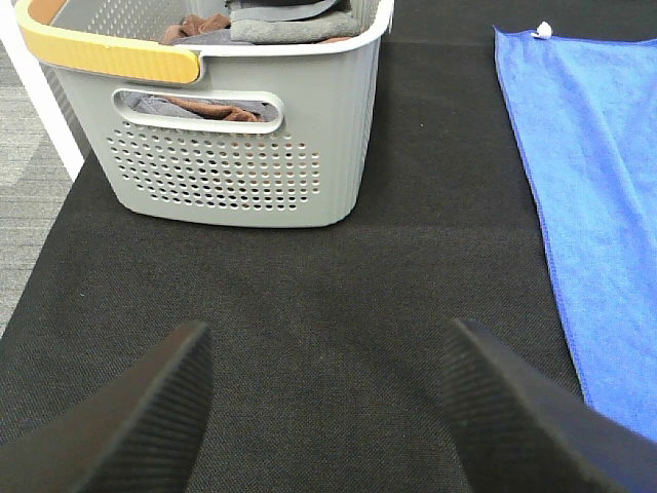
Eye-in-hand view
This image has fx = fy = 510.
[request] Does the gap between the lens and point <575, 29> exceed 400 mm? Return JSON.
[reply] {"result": true}
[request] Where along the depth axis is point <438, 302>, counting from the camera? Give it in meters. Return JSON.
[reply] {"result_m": 0.416}
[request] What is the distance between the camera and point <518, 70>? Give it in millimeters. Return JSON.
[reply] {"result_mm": 643}
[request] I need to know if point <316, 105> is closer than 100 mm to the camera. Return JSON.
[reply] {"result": false}
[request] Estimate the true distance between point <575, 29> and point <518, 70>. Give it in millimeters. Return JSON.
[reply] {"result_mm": 146}
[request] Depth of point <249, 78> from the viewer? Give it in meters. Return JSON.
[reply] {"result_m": 0.326}
